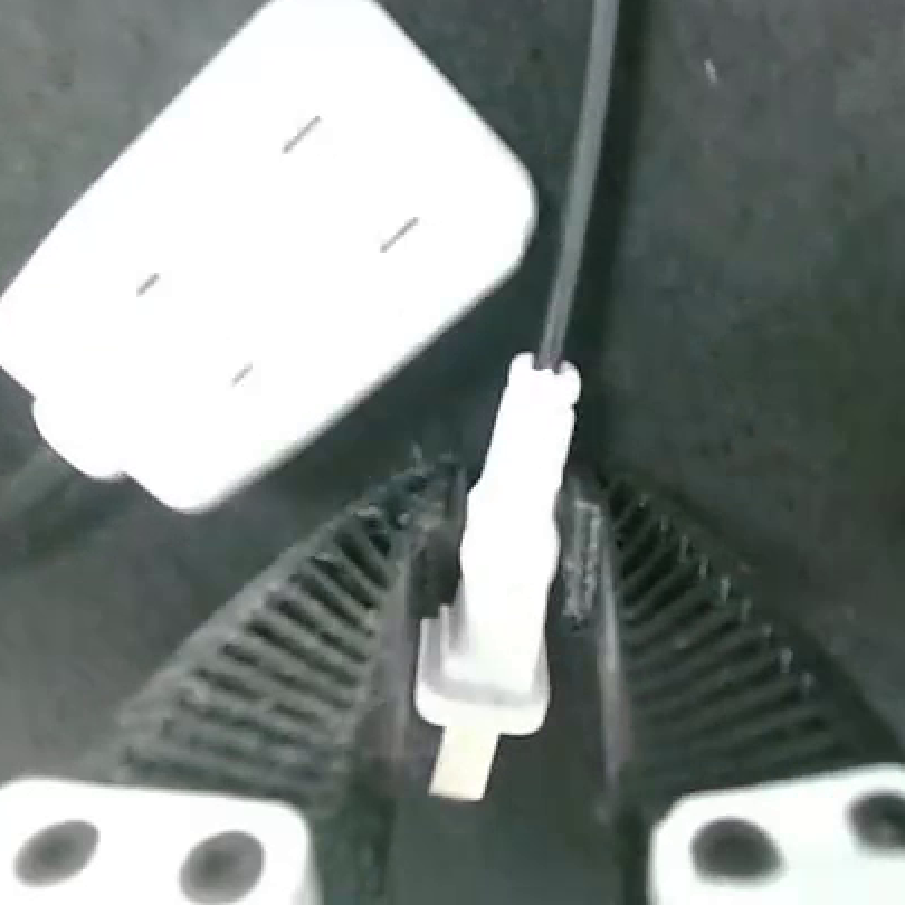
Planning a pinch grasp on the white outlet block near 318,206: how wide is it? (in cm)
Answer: 3.3 centimetres
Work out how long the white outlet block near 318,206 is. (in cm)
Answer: 5.6 centimetres
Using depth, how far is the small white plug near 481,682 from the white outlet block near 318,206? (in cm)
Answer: 5.7 centimetres
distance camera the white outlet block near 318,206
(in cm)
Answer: 9.5 centimetres
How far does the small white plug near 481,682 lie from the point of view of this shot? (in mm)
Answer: 116 millimetres
